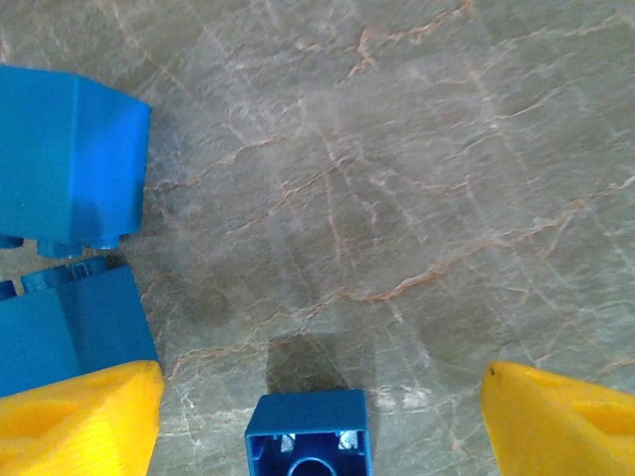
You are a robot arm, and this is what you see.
From the viewpoint of this photo, the blue brick at [307, 435] is 4.2 inches away.
The camera sees the grey table at [417, 199] at a depth of 4.4 inches.
As far as I can tell, the spot at [347, 76] is 4.3 inches from the camera.
